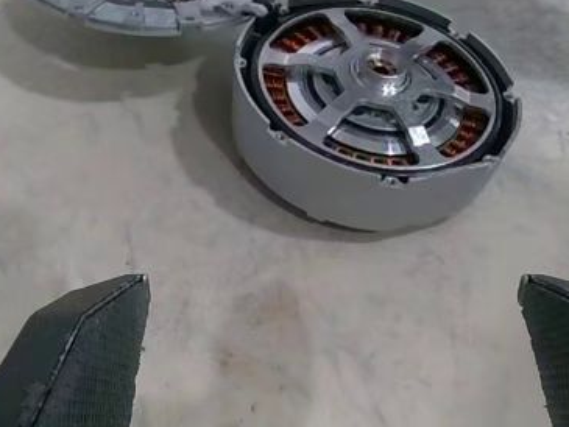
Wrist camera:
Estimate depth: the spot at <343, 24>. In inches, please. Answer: It's about 6.8 in away.
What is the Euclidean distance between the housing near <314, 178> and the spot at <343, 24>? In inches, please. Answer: Roughly 2.1 in in a straight line.
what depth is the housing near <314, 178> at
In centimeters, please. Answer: It's about 14.2 cm away.
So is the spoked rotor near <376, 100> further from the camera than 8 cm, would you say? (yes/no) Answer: Yes
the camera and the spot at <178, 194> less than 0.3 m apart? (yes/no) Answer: Yes
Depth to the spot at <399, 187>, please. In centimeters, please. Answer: Maybe 14.0 cm.
